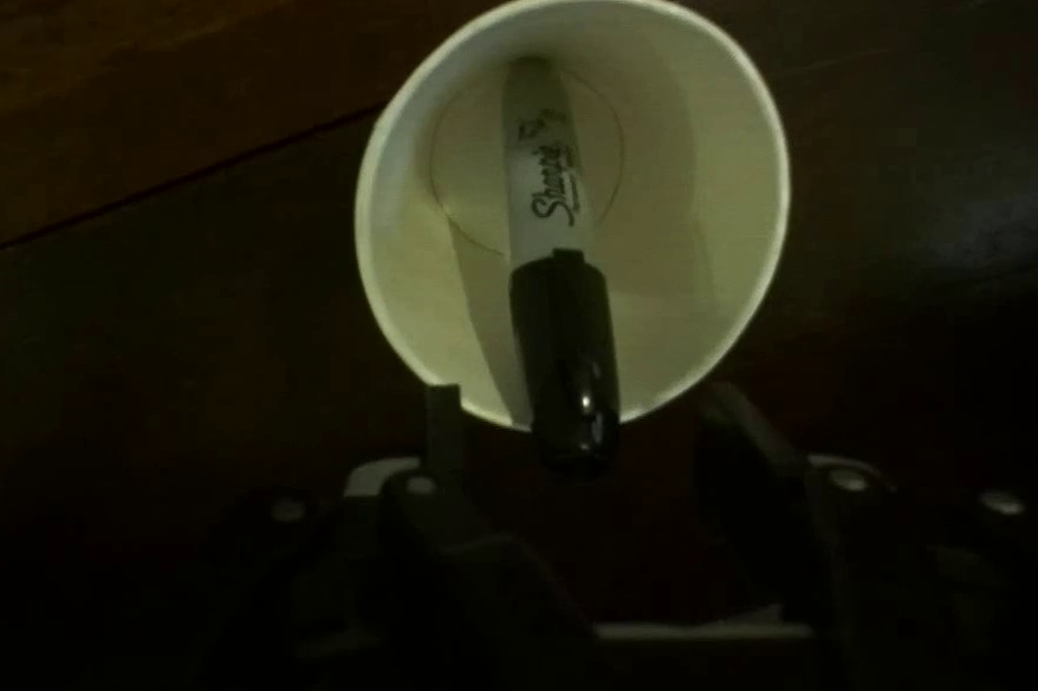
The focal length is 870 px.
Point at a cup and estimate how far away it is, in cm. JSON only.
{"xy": [674, 111], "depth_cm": 21.1}
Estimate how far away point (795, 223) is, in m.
0.284
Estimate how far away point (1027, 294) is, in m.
0.291
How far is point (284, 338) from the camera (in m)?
0.301
